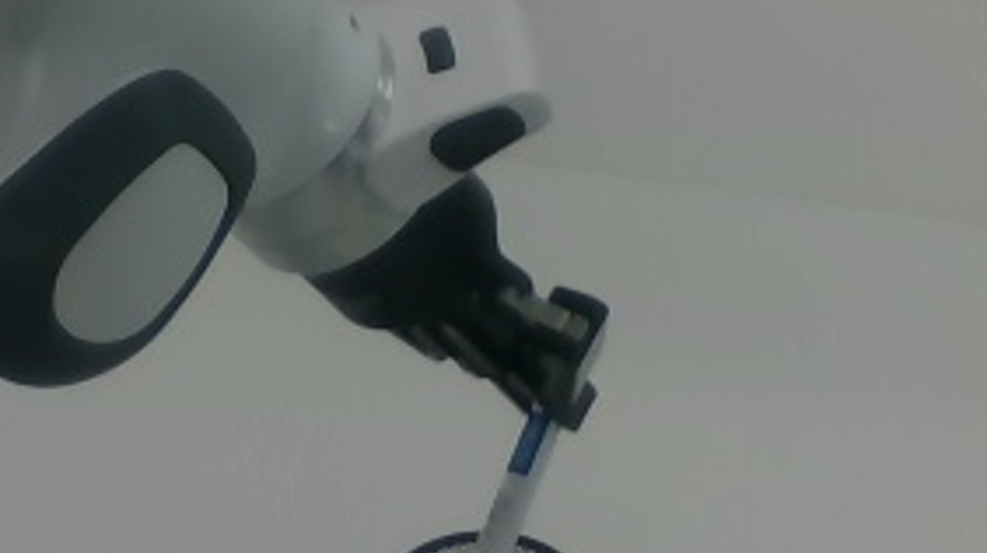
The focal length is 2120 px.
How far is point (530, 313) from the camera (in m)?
0.799
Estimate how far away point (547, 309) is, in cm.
79.9
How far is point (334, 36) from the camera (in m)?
0.710
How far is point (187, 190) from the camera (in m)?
0.665
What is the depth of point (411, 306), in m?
0.783
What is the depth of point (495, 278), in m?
0.793
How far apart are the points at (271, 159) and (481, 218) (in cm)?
11.2
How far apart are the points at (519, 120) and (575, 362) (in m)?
0.115
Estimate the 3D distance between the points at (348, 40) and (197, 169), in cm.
8.5
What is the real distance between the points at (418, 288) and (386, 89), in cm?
8.7
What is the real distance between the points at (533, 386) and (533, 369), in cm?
0.7
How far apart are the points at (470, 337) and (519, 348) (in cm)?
3.1
